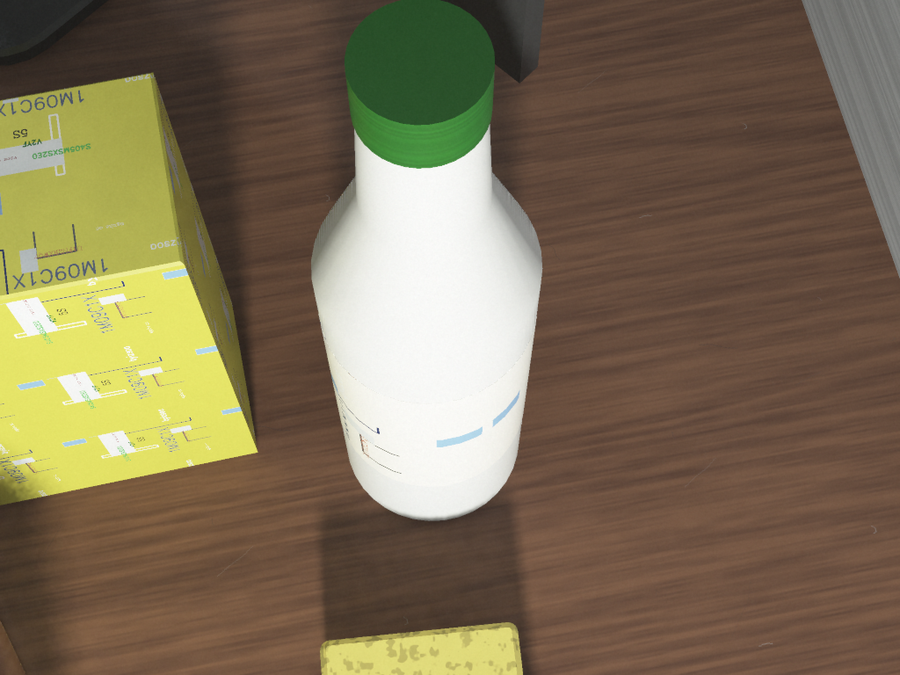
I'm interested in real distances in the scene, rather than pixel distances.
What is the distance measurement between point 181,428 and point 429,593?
0.099 meters

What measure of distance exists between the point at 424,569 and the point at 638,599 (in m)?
0.072

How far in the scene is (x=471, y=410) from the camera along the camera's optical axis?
39.2 cm

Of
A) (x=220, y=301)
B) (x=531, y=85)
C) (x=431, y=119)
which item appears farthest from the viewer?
(x=531, y=85)

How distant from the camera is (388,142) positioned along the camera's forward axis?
287mm

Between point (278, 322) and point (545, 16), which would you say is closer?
point (278, 322)

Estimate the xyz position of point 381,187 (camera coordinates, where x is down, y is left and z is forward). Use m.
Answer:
(-0.032, 0.015, 0.308)

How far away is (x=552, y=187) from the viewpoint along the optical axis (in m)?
0.536

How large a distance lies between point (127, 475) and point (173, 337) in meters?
0.109

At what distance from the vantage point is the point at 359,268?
13.43 inches

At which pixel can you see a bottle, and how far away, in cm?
(426,270), 33.2 cm

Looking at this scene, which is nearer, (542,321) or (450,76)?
(450,76)

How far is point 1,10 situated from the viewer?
0.555 m

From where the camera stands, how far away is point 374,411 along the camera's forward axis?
39.7cm

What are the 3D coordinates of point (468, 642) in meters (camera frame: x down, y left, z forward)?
(0.095, -0.006, 0.444)

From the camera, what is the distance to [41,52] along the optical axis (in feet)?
1.826

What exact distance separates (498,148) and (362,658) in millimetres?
203

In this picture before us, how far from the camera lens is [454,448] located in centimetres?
41.7
